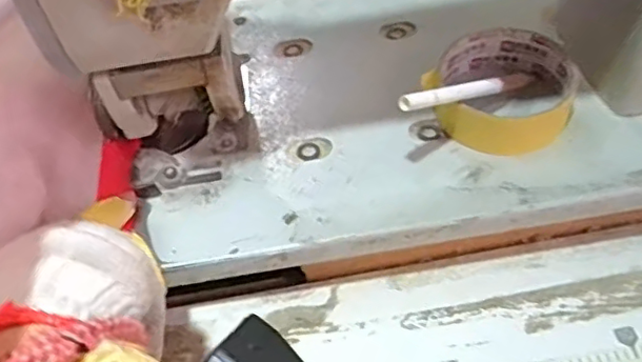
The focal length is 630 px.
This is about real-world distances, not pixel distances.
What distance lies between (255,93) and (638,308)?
0.880 ft

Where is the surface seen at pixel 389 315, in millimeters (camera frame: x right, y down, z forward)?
(41, 79, 373)

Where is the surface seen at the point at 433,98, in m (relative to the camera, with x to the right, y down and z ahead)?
(0.060, -0.044, 0.341)

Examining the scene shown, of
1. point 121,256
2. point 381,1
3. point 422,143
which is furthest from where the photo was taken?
point 381,1

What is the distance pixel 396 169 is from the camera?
1.227ft

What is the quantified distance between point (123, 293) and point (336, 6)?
0.304 m

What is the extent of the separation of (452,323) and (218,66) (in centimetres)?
19.6

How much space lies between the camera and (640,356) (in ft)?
1.127

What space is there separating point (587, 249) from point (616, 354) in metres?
0.068

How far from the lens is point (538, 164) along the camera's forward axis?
0.365m

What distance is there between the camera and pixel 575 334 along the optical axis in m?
0.356

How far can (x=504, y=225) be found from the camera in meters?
0.355

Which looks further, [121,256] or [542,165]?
[542,165]

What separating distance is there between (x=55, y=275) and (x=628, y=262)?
1.044 feet

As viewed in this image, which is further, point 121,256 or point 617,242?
point 617,242

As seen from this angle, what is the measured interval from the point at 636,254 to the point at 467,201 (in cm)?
11.8

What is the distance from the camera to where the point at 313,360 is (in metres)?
0.359

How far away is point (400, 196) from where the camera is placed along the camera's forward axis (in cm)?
36.1

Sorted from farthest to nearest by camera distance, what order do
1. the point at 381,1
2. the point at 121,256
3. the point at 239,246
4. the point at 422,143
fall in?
the point at 381,1 → the point at 422,143 → the point at 239,246 → the point at 121,256

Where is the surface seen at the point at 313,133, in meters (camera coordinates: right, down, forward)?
(-0.005, -0.030, 0.402)

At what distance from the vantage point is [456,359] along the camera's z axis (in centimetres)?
35.3

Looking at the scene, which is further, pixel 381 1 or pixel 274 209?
pixel 381 1

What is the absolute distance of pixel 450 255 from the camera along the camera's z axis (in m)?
0.396
